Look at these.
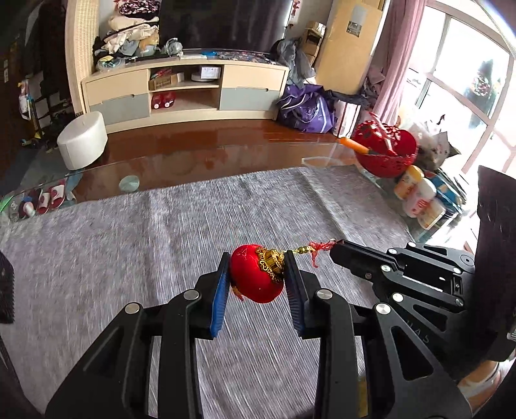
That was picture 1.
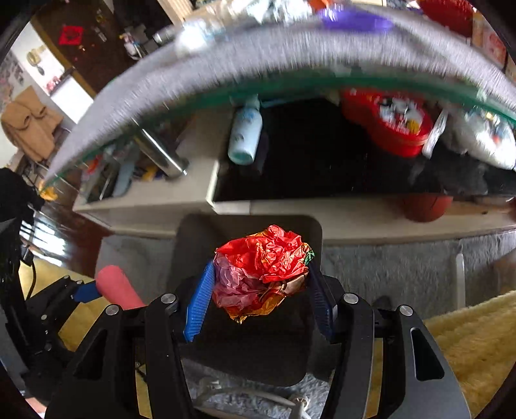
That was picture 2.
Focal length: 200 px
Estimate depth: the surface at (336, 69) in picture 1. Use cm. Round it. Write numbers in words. One hundred thirty-seven centimetres.
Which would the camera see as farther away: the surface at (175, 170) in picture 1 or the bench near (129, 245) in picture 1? The surface at (175, 170) in picture 1.
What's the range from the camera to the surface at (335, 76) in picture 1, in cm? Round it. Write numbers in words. One hundred forty-two centimetres.
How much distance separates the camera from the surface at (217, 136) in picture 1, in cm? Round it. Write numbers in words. One hundred twenty-five centimetres.
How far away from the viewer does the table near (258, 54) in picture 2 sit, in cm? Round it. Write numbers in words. Eleven centimetres.
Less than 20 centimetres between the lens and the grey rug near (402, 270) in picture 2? No.
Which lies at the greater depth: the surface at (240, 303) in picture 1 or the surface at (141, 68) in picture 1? The surface at (141, 68) in picture 1.
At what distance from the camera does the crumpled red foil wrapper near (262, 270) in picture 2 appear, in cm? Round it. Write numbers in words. Ten centimetres.
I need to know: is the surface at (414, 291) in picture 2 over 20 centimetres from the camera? Yes.
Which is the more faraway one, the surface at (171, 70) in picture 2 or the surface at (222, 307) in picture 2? The surface at (171, 70) in picture 2.
